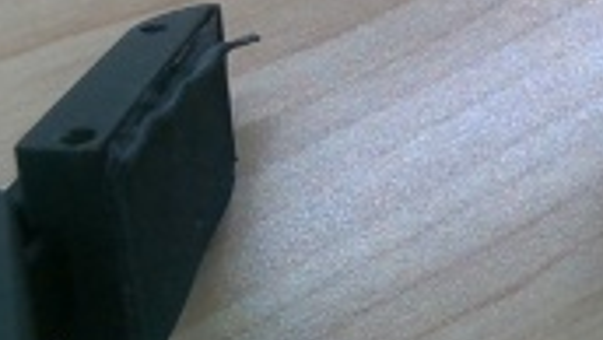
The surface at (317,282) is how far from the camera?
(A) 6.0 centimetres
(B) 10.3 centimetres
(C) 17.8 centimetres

(B)

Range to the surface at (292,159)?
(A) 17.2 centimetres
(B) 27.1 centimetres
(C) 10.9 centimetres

(C)

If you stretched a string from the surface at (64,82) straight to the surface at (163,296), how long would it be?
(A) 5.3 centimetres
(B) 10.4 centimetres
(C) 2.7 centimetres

(A)

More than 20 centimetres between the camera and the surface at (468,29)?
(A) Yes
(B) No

(B)

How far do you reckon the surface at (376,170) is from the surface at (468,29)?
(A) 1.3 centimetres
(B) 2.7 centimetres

(B)

